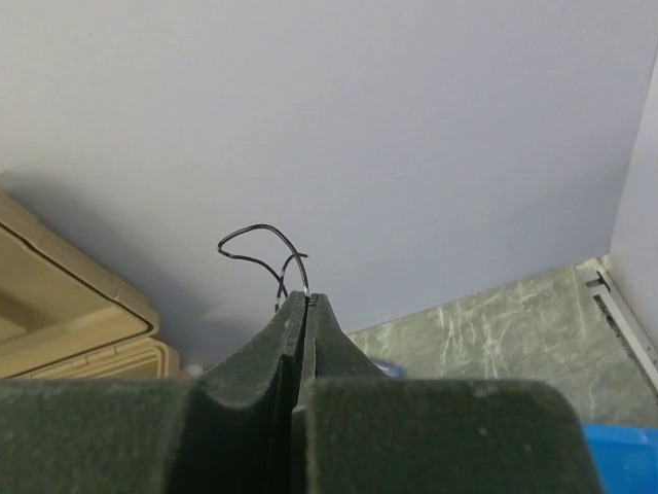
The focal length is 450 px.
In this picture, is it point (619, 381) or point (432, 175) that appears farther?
point (619, 381)

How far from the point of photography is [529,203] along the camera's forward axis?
0.43 m

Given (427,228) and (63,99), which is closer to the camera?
(63,99)

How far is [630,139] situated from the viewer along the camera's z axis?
14.98 inches

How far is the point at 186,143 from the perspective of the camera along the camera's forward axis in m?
0.33

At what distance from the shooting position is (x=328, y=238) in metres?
0.44

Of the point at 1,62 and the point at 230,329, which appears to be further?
the point at 230,329

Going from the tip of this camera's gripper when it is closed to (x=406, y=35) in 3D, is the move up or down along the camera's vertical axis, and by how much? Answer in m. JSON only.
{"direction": "up", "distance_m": 0.154}

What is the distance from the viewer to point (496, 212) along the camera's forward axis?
0.44m

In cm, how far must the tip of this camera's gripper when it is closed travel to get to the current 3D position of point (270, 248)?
30.1

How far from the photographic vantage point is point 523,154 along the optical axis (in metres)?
0.38

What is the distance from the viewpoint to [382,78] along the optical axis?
309mm

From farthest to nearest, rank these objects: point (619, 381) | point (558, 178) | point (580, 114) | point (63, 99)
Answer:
point (619, 381) > point (558, 178) > point (580, 114) > point (63, 99)

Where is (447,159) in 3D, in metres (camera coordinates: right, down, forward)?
(0.100, -0.074, 0.375)

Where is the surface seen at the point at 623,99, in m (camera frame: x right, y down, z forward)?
(0.229, -0.115, 0.346)

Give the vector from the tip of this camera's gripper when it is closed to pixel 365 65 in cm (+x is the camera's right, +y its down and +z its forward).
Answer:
(3.2, -14.0, 14.9)

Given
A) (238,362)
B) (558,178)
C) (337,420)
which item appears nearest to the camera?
(337,420)

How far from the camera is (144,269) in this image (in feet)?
1.47

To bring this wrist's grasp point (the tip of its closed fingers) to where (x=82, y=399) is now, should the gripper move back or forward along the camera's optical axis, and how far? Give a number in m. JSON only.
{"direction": "back", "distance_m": 0.117}

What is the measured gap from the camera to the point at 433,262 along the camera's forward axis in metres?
0.49

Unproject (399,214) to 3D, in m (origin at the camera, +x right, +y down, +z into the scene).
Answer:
(0.067, -0.031, 0.426)

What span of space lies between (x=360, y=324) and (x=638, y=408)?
0.30 meters

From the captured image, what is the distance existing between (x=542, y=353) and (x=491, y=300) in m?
0.08

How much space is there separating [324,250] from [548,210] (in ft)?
0.75

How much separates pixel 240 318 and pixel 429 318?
0.766 feet

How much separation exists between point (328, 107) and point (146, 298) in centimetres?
28.1

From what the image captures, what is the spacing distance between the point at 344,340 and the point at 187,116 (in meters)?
0.26
